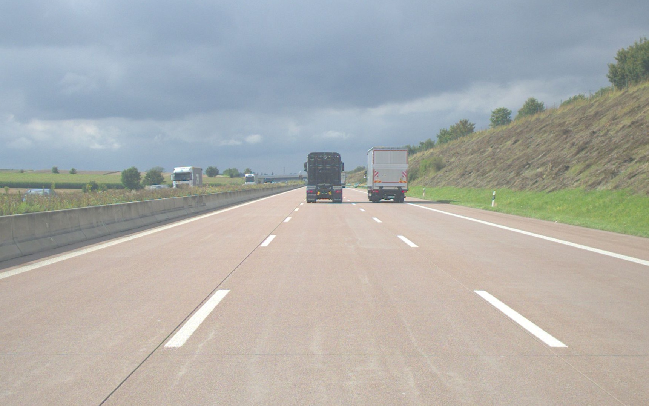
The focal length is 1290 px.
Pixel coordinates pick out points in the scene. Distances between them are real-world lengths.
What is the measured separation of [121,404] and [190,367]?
1.76 m

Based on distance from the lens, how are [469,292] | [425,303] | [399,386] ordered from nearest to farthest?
[399,386]
[425,303]
[469,292]

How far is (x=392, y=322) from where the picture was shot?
13.8 meters

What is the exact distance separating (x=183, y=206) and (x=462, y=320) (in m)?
38.9

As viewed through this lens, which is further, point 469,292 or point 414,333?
point 469,292

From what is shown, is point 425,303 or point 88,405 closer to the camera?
point 88,405

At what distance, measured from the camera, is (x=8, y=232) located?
24281 millimetres

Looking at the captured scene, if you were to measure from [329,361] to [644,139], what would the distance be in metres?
67.8

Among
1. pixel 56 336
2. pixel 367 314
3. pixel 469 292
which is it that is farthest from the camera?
pixel 469 292

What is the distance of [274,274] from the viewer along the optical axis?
67.6ft

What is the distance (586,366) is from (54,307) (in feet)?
23.5

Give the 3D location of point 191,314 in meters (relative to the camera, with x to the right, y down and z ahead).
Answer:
(-1.50, 1.24, 14.49)

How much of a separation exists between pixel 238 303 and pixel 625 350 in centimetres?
560

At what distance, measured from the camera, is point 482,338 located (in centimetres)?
1254

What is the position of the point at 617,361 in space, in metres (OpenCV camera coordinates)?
(2.49, 1.34, 10.99)

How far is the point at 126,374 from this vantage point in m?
10.1

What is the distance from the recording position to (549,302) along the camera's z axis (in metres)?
16.2

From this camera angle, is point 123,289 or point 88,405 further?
point 123,289

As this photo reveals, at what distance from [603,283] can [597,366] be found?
28.0 feet

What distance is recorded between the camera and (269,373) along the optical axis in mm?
10175

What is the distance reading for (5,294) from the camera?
1685 cm

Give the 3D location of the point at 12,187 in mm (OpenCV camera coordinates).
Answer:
(-6886, -341, 28541)

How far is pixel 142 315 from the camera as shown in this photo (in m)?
14.4
